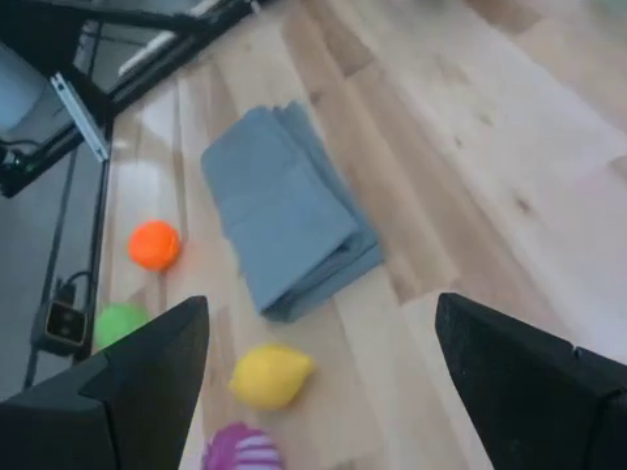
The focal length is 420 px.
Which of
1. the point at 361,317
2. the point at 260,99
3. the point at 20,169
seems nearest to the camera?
the point at 361,317

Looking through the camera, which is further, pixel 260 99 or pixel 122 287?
pixel 260 99

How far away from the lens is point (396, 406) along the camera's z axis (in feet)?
0.875

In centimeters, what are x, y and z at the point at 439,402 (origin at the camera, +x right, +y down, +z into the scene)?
(7.5, 10.0, 25.7)

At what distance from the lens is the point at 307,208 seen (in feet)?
1.135

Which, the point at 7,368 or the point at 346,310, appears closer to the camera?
the point at 346,310

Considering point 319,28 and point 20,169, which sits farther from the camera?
point 20,169

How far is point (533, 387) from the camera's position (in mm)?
74

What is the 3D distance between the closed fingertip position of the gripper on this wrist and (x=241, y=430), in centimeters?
19.9

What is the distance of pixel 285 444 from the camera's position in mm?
286

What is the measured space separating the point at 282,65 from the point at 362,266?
1.057ft

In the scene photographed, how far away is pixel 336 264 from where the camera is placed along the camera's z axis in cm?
31.7

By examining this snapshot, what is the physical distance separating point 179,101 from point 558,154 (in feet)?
1.682

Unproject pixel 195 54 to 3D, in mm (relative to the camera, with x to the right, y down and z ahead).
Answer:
(-193, -294, 676)

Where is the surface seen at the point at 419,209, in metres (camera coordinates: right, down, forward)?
(0.081, -0.019, 0.330)

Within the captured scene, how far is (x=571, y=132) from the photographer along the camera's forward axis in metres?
0.303

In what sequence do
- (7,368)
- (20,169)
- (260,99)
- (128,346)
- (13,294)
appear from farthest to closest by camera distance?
1. (13,294)
2. (7,368)
3. (20,169)
4. (260,99)
5. (128,346)

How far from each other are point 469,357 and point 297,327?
0.804 ft

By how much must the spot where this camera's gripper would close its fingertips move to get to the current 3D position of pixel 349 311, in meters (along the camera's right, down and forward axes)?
(0.023, 0.037, 0.205)

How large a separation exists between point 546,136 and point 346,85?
0.208m

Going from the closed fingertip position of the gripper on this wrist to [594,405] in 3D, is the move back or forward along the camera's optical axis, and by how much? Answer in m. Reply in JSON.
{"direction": "back", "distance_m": 0.048}

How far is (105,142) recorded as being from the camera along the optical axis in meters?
0.662

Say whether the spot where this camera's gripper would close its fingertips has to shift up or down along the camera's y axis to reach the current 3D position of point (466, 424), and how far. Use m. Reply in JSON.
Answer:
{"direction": "down", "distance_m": 0.088}

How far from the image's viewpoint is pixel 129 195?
1.831 feet

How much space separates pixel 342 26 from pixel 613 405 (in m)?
0.523

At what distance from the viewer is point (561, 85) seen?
12.82 inches

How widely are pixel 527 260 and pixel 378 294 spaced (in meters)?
0.098
